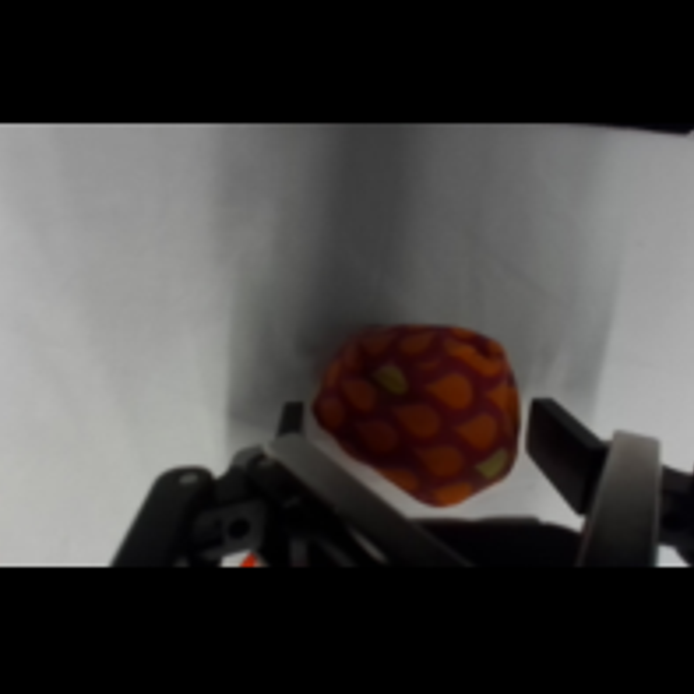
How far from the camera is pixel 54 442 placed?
16.7 cm

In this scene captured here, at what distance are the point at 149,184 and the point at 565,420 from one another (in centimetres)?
16.4

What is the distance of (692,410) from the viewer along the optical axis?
0.617 feet

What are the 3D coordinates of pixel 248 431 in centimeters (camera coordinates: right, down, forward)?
(-4.1, 3.5, 17.3)

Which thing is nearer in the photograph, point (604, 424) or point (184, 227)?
point (184, 227)

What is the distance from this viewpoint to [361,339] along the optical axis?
0.462ft

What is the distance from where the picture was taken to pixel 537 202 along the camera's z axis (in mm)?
171

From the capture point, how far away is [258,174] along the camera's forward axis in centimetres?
16.0

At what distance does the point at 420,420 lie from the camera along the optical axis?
12.9 cm

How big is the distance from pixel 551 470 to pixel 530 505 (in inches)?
2.47

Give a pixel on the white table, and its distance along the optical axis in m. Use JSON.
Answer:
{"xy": [114, 304], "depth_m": 0.162}

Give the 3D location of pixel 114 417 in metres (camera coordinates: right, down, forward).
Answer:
(-0.093, 0.028, 0.168)

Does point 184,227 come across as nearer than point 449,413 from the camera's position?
No

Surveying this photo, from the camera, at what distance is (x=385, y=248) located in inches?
6.61

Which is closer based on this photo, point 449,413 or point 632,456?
point 632,456

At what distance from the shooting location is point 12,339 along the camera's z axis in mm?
161

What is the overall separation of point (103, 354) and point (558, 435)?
164mm

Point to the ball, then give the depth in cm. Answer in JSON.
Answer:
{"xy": [417, 413], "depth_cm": 12.9}

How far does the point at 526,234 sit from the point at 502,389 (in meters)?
0.074
